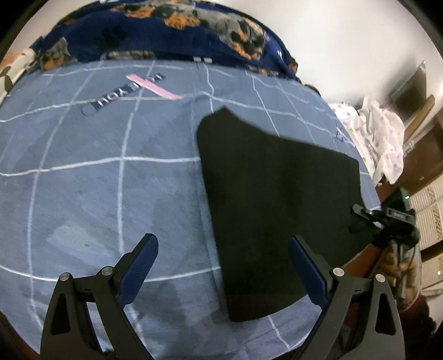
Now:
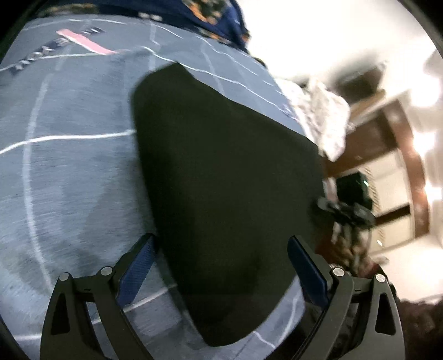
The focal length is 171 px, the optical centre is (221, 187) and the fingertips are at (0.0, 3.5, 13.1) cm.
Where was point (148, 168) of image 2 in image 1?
[208, 187]
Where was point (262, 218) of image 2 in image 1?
[298, 228]
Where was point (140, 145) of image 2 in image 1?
[203, 169]
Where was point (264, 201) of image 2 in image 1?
[302, 214]
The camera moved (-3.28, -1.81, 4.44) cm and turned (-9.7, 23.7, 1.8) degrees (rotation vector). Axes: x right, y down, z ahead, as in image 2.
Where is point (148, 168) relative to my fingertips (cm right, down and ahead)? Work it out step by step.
Match in image 1: (208, 187)
Lens distortion: too large to triangulate
Estimated depth ≈ 12.0 cm
Right of the camera ≈ -5.5 cm
Down from the camera ≈ -1.5 cm
Offset = (right, down, depth) - fingertips = (-5.5, -1.5, 12.0) - (0.0, 3.5, 13.1) = (-5.5, -5.0, -1.1) cm
Would the fingertips close on that exact spot? no
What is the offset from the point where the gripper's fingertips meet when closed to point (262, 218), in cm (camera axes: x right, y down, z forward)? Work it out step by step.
Match in image 1: (298, 228)
Lens distortion: too large to triangulate
Estimated depth ≈ 16.5 cm
Right of the camera = (x - centre x) * depth / focal length = (262 - 221) * 16.5 / 171 = 4.0 cm
Down from the camera = (y - centre y) * depth / focal length = (218 - 187) * 16.5 / 171 = 3.0 cm
Offset = (right, down, depth) - fingertips = (4.0, 3.0, 16.5) - (0.0, 3.5, 13.1) = (4.0, -0.5, 3.4) cm
Would the fingertips close on that exact spot? no
